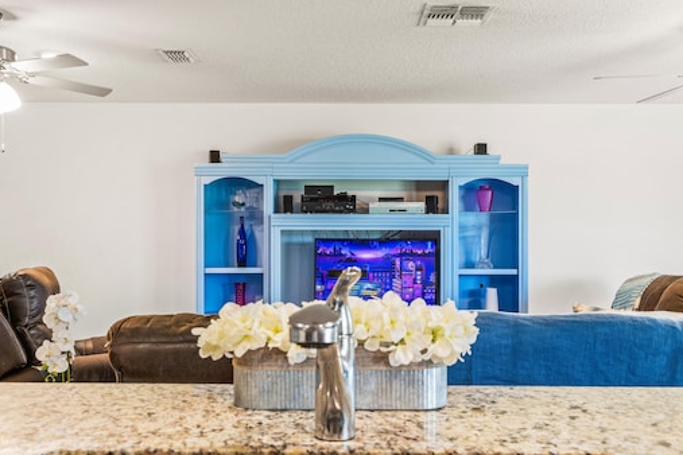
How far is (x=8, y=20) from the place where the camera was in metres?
3.27

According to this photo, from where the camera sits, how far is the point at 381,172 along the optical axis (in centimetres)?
484

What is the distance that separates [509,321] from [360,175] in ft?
10.2

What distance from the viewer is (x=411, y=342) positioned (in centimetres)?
102

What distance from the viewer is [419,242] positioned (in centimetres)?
488

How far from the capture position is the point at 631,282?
15.5ft

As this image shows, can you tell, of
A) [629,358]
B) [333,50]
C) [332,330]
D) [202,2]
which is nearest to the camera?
[332,330]

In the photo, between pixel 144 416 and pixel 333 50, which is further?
pixel 333 50

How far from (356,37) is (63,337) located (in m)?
2.41

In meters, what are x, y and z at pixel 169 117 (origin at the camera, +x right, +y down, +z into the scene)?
(-1.44, -0.92, 5.26)

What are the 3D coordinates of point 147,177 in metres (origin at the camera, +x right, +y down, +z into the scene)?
(-1.62, -0.42, 5.24)

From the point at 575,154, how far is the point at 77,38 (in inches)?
152

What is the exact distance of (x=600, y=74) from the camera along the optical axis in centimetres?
435

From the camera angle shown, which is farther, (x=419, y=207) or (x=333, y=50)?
(x=419, y=207)

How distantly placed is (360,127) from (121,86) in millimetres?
1889

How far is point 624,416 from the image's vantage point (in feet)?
3.47

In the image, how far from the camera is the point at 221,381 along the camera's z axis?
185cm

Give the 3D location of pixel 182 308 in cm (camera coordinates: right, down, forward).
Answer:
(-133, 68, 524)

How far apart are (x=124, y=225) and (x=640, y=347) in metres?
4.36

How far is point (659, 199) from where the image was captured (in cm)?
522

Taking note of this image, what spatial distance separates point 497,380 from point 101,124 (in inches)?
175

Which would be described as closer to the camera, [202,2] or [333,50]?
[202,2]

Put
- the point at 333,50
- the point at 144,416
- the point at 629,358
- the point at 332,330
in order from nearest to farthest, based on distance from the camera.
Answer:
the point at 332,330 < the point at 144,416 < the point at 629,358 < the point at 333,50
